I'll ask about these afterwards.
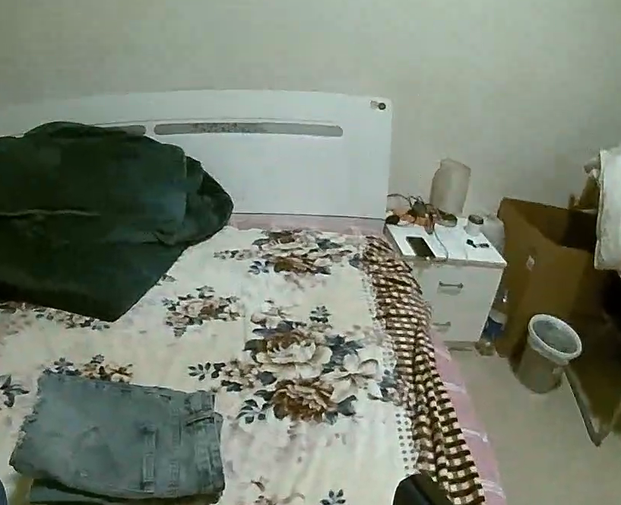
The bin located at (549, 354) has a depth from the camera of 1.68 m.
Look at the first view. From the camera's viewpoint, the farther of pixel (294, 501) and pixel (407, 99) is pixel (407, 99).
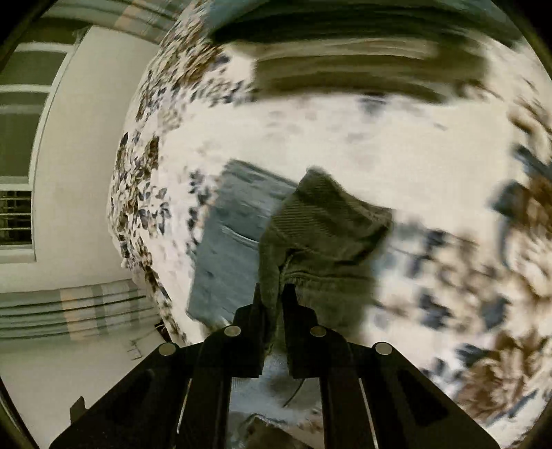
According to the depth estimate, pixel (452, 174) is 0.10 m from the camera.
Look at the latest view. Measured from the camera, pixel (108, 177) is 0.91 m away.
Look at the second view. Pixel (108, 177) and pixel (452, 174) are 1.38 m apart.
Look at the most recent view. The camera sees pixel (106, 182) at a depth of 0.91 m.
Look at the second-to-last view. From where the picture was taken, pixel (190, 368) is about 1.01 m away.
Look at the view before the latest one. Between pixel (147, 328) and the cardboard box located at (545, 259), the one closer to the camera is pixel (147, 328).
